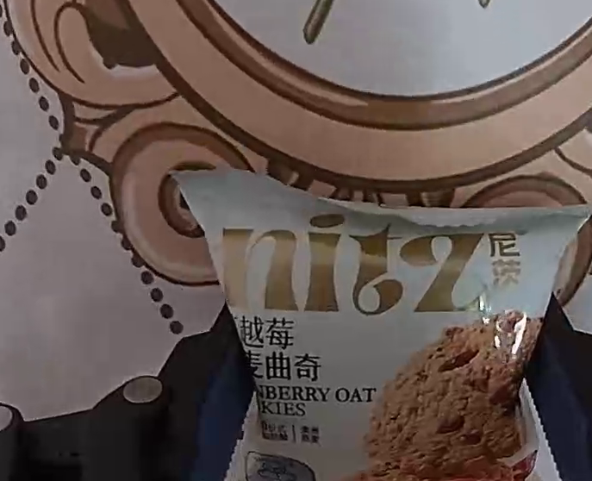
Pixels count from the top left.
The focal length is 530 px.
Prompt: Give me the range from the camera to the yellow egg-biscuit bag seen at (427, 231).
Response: yellow egg-biscuit bag not found

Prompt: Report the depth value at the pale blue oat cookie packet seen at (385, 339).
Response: 3.6 inches

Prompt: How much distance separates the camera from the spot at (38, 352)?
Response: 5.0 inches

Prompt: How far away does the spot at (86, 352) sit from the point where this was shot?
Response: 5.0 inches

